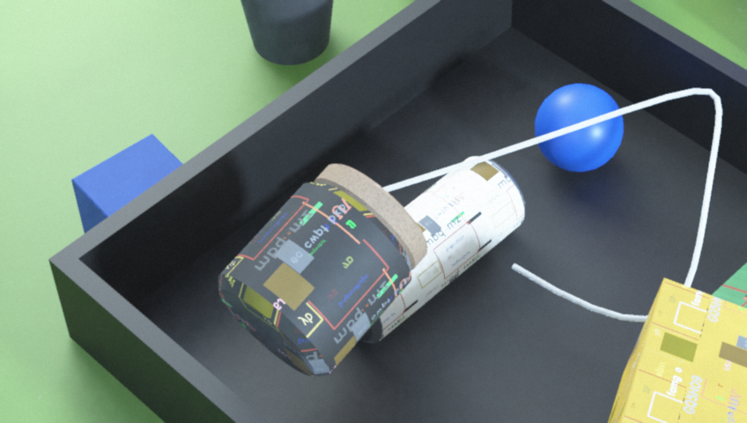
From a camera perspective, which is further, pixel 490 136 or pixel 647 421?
pixel 490 136

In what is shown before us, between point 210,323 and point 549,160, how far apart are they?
0.251 metres

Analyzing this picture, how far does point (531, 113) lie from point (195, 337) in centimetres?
28.3

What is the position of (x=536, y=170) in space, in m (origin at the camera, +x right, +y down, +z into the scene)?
(0.106, -0.027, 1.109)

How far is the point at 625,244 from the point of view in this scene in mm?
1066

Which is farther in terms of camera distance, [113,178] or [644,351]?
[113,178]

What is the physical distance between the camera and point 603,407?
0.986 m

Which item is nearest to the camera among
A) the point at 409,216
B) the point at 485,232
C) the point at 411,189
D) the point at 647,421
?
the point at 647,421

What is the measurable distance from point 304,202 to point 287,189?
177 mm

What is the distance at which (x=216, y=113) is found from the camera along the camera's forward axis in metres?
1.156

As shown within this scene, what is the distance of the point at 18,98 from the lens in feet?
3.842

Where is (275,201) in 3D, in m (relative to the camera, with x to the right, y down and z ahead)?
(-0.064, -0.007, 1.098)

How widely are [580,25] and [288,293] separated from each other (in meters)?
0.349

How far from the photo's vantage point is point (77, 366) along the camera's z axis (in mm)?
1020

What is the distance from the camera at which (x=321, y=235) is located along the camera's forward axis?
2.983 ft

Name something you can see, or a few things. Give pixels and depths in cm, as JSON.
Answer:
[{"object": "jar", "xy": [323, 270], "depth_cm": 90.3}]

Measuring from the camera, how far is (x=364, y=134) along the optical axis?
1.134 meters

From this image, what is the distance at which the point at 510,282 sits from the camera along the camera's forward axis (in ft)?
3.440
